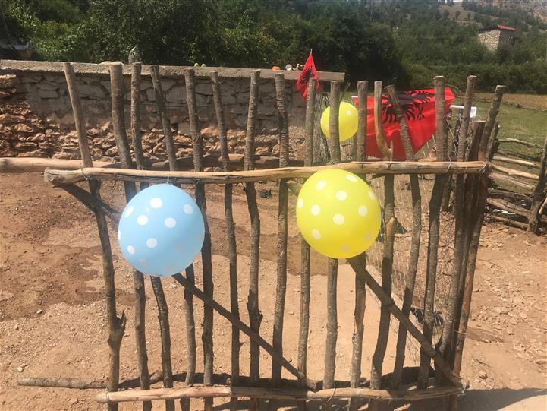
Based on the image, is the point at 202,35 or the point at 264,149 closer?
the point at 264,149

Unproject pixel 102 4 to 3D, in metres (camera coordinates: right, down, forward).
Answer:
(-4.11, -4.85, 9.73)

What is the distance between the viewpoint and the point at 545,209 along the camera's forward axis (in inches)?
229

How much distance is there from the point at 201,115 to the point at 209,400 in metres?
4.61

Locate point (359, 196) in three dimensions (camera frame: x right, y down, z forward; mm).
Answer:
(389, -41, 1832)

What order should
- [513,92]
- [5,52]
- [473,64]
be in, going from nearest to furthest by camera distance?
[5,52], [513,92], [473,64]

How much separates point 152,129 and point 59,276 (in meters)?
2.96

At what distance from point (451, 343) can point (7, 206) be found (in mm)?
5411

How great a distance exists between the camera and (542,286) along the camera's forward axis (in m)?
4.76

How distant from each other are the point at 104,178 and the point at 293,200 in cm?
471

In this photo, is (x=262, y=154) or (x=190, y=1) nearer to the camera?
(x=262, y=154)

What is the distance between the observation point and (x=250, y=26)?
1444 centimetres

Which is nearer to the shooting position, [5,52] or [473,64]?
[5,52]

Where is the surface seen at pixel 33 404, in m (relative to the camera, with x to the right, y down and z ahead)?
(-1.74, 1.44, 2.93)

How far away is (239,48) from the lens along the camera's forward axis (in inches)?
423

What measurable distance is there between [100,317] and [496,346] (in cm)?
372

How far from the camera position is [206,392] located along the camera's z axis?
263 cm

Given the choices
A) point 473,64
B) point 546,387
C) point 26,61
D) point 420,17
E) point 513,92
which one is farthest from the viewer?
point 420,17

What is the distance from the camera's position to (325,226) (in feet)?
5.94

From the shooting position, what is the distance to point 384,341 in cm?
267

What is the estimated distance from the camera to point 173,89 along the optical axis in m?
6.15

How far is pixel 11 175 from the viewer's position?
6125mm

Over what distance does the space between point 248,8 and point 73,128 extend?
1713 centimetres
